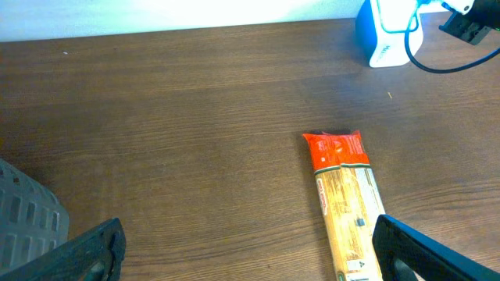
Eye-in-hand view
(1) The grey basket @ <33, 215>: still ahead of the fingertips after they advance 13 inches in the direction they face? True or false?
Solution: False
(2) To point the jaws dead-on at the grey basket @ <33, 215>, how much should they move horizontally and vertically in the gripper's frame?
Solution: The alignment correction needed for the grey basket @ <33, 215> in the gripper's own frame is 8.8 inches to the left and 4.3 inches down.
